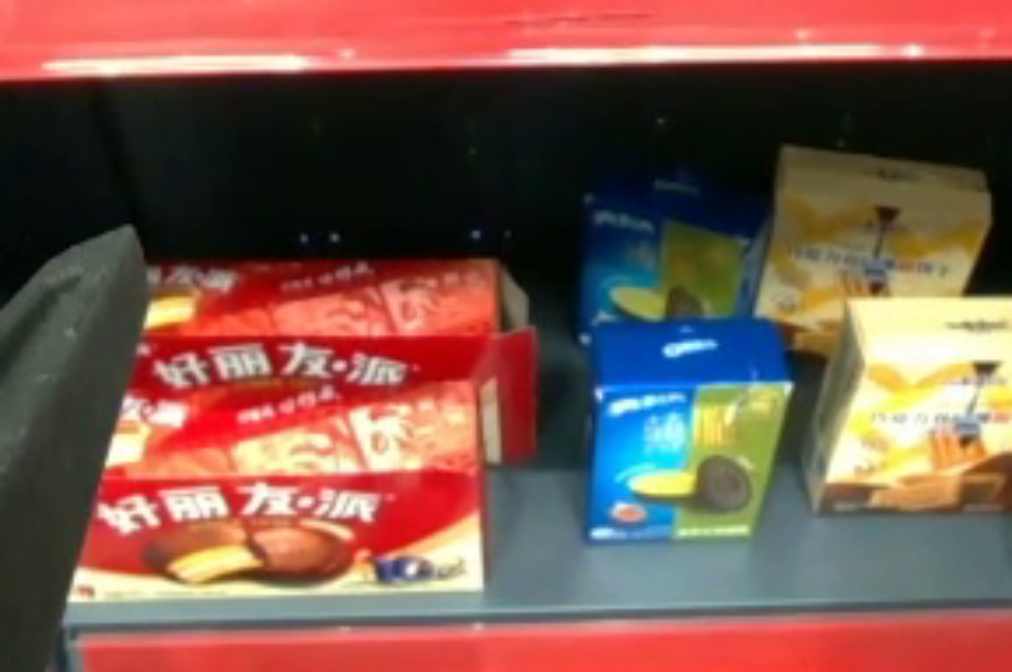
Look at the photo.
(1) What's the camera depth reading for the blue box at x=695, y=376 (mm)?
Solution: Around 570 millimetres.
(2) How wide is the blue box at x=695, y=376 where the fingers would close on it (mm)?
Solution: I'd put it at 95 millimetres.
